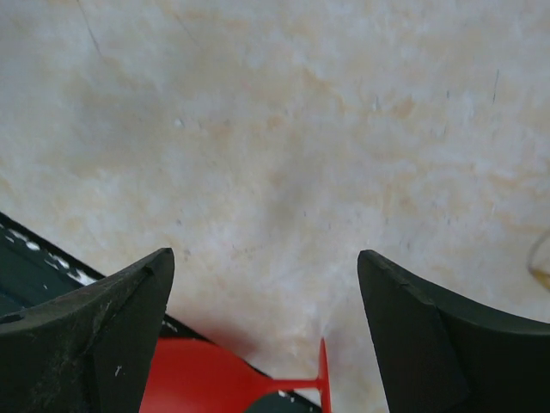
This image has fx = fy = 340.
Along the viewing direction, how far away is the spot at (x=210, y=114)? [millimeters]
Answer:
297
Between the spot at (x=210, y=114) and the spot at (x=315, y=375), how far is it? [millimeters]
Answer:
263
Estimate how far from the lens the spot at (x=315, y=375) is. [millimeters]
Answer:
324
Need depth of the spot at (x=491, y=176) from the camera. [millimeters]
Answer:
289
